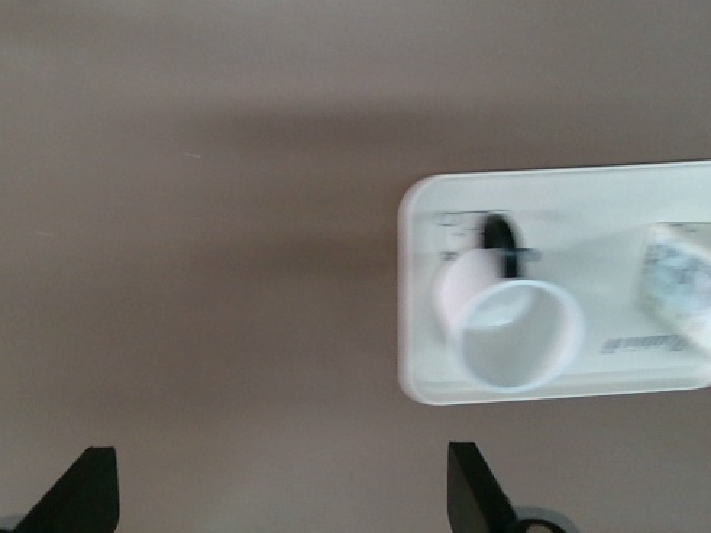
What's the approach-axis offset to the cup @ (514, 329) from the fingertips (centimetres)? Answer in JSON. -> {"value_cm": 32.6}
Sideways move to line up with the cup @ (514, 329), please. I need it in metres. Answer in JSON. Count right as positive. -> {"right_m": 0.179}
